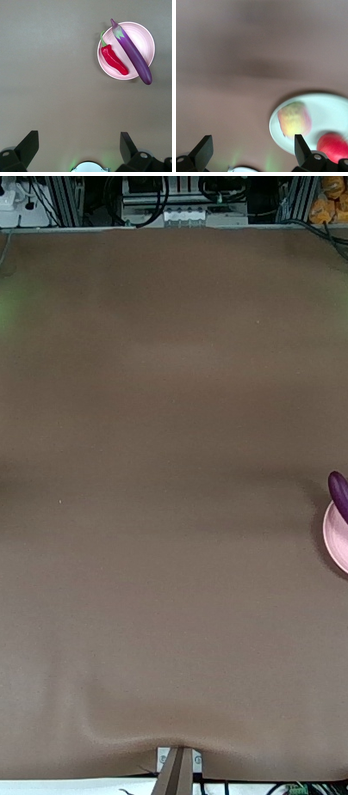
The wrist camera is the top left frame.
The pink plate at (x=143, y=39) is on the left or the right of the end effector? I'm going with right.
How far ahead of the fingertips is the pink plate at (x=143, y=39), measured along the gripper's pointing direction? The pink plate at (x=143, y=39): 340 mm.
